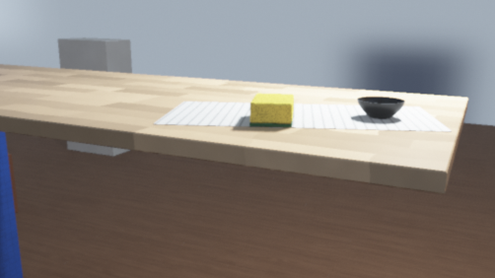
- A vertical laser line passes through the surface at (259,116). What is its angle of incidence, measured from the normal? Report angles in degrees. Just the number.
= 88
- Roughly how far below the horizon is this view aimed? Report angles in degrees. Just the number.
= 14
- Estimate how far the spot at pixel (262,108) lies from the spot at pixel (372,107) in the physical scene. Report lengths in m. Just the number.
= 0.197
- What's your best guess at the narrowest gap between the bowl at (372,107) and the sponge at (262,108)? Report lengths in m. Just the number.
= 0.113
